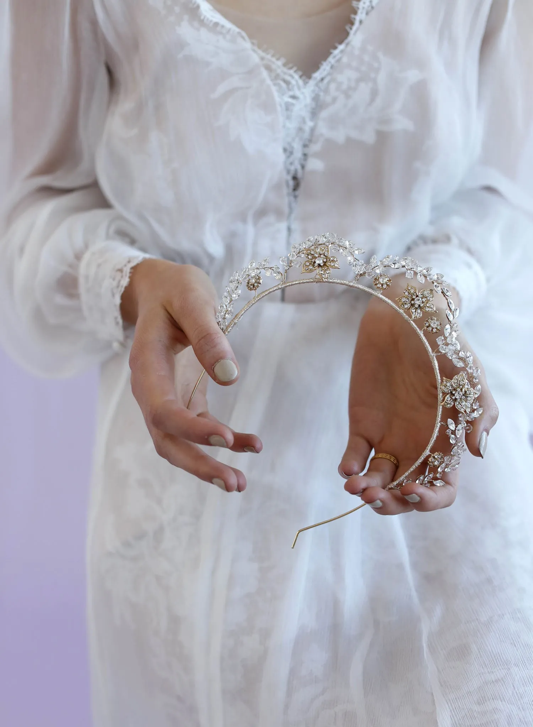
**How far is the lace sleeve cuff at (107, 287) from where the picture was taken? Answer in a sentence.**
It's 67.7 cm away.

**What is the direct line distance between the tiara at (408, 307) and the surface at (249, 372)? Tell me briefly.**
Around 12.2 cm.

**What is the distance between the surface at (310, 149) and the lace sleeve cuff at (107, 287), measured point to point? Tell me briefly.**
Straight line: 17.0 cm.

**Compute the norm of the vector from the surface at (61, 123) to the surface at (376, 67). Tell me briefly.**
22.7 cm or so.

